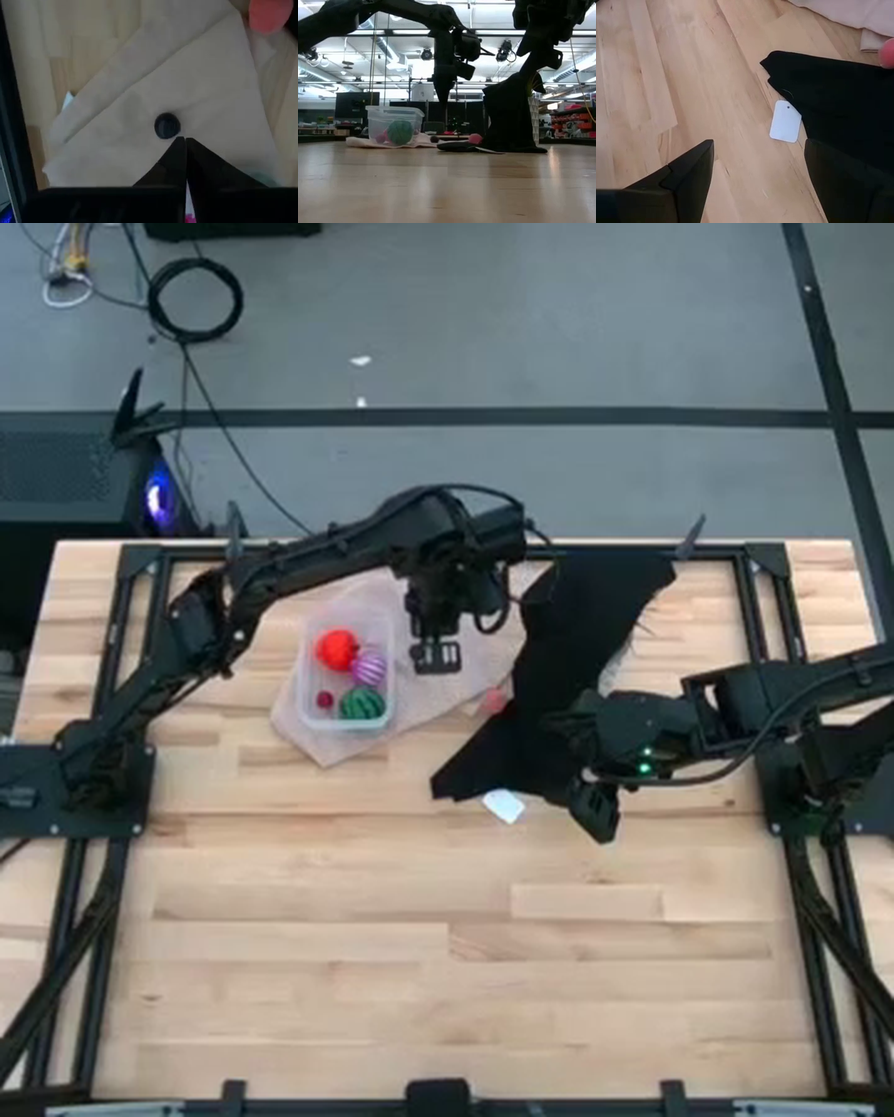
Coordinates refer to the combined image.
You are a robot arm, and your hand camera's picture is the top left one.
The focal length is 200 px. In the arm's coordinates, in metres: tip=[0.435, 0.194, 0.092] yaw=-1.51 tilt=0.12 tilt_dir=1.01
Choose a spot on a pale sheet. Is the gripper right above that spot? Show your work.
Pale sheet: pixel (154, 81)
Where the gripper would land: (186, 107)
Gap right in the picture: about -0.030 m
Gap up in the picture: about 0.026 m
Picture right, in the arm's axes = (cos(yaw), sin(yaw)) = (cos(-1.51), sin(-1.51)) = (0.061, -0.998)
Picture up, in the arm's axes = (-sin(yaw), cos(yaw)) = (0.998, 0.061)
Move = gap right * picture right + gap up * picture up = -0.030 * (0.061, -0.998) + 0.026 * (0.998, 0.061) = (0.024, 0.032) m
Goal = tip + move = (0.435, 0.194) + (0.024, 0.032) = (0.459, 0.226) m
Distance to move = sqrt(0.024^2 + 0.032^2) = 0.040 m
Lined up (within 0.02 m)? 0.040 >= 0.02, so no
